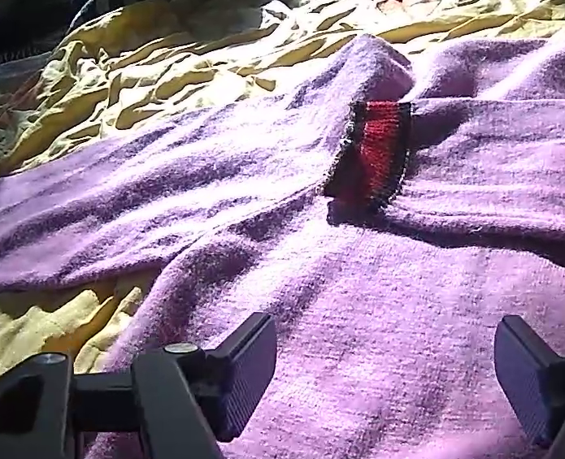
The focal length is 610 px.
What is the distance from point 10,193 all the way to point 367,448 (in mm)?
320

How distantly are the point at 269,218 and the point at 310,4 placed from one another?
1.088ft

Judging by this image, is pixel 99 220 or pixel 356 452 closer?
pixel 356 452

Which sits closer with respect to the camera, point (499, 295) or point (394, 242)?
point (499, 295)

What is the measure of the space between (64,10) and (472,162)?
778 millimetres

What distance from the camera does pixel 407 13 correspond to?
44.7 centimetres

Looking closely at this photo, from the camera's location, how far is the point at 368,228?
0.25 m

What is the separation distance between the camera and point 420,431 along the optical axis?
0.17 meters

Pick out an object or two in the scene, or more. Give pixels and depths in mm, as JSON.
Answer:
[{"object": "purple sweater", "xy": [474, 289], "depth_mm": 207}]

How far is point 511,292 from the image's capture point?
20.0 cm

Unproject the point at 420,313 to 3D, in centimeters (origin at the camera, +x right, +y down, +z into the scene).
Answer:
(4.8, 3.0, 20.7)

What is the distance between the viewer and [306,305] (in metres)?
0.23

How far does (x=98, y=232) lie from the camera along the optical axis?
1.036 feet

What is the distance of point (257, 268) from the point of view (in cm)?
25.3

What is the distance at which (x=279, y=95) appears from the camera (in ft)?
1.22

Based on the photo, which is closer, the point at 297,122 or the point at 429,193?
the point at 429,193

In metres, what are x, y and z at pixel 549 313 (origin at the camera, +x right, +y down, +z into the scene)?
(0.087, 0.029, 0.185)

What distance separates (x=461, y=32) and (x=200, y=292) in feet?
0.87
